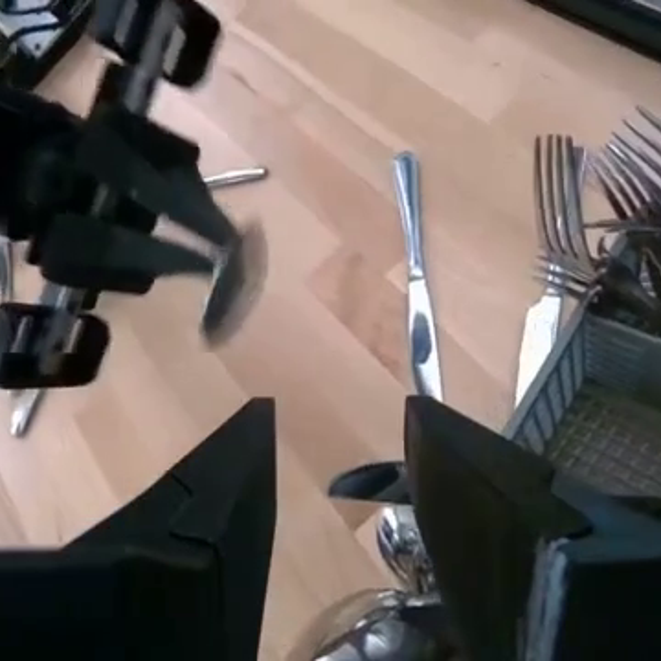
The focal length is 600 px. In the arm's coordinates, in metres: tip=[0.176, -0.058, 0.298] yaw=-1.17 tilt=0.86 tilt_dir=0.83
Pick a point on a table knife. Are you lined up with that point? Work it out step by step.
Table knife: at (414, 296)
Where the gripper would land if it went straight down: (522, 535)
Error right in the image ≈ -0.051 m
Error up in the image ≈ 0.167 m
Image right, in the arm's axes = (cos(yaw), sin(yaw)) = (cos(-1.17), sin(-1.17)) = (0.390, -0.921)
Image up, in the arm's axes = (-sin(yaw), cos(yaw)) = (0.921, 0.390)
Move = error right × image right + error up × image up = -0.051 × (0.390, -0.921) + 0.167 × (0.921, 0.390) = (0.134, 0.112) m
New position = tip + move = (0.176, -0.058) + (0.134, 0.112) = (0.310, 0.054) m
Length of the move = √(0.134² + 0.112²) = 0.175 m
Lined up (within 0.02 m)? 0.175 ≥ 0.02, so no
